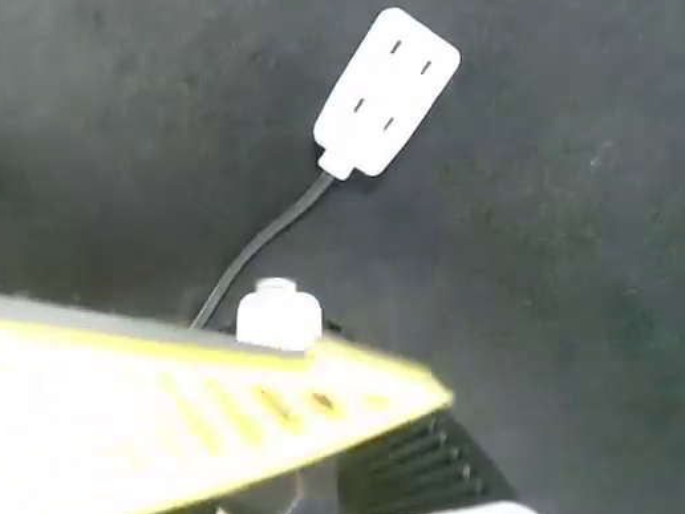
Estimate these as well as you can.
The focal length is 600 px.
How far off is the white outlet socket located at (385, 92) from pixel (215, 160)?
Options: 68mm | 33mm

68mm

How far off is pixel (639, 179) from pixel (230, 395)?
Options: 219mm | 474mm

219mm

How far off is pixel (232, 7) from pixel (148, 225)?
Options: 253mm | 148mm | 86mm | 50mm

86mm

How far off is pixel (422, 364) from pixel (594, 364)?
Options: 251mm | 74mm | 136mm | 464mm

74mm

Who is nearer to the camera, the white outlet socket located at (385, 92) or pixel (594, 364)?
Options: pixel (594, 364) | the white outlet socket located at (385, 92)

the white outlet socket located at (385, 92)

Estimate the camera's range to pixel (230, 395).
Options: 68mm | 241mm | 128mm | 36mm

68mm

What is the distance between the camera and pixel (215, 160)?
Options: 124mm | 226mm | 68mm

226mm

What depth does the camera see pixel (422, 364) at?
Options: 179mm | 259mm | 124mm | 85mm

259mm

